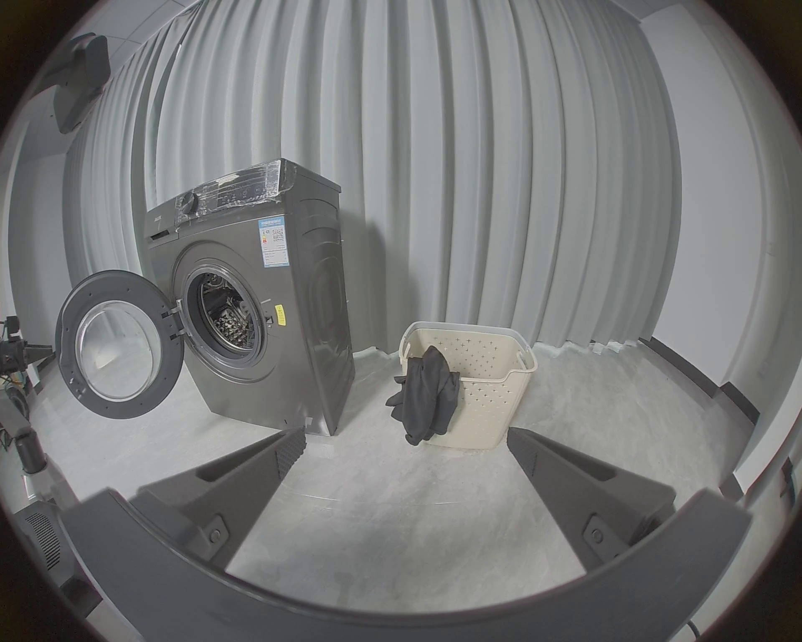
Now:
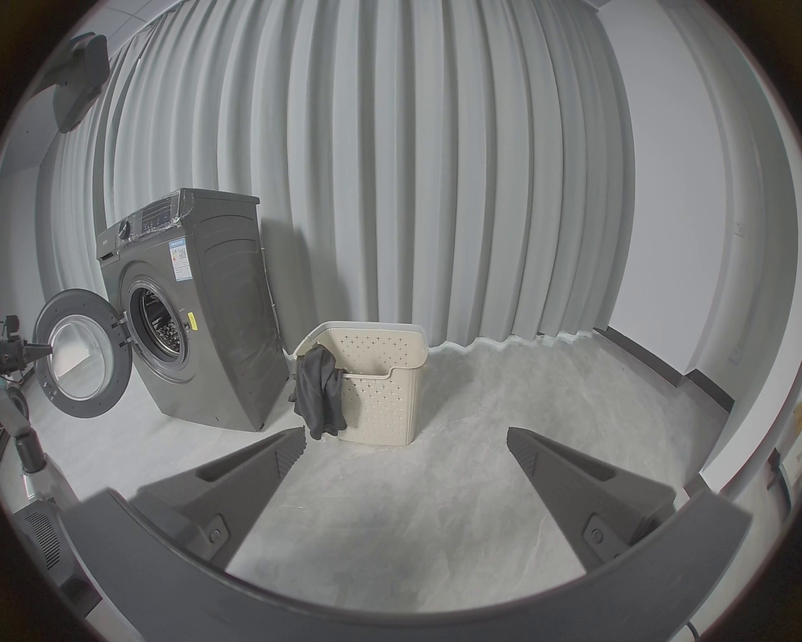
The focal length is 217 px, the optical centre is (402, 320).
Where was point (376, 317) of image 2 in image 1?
[444, 319]
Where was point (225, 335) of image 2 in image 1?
[315, 331]
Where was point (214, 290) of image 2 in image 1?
[308, 281]
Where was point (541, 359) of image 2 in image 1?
[596, 366]
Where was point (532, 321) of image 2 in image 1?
[588, 328]
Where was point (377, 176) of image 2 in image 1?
[458, 176]
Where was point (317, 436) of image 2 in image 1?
[416, 442]
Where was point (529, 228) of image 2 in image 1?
[593, 238]
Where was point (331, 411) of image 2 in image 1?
[437, 415]
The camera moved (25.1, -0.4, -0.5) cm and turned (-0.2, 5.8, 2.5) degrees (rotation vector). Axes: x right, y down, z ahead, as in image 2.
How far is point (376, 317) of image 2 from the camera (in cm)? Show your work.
Same point in image 1: (444, 319)
Lens distortion: small
Corrected for the turn = (444, 319) rotated by (0.2, -5.8, -2.5) degrees = (421, 317)
Shift in x = 421 - 376 = 45 px
Pixels from centre = 421 - 402 = 19 px
Depth = (focal length * move right - pixels from centre * move ahead) / shift = (217 * 25.1 - 19 * (-0.5)) / 45 = (5446.7 - (-9.5)) / 45 = 5456.2 / 45 = 121.2 cm
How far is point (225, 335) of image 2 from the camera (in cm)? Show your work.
Same point in image 1: (315, 331)
Lens distortion: too large to triangulate
Estimated depth: about 56.3 cm
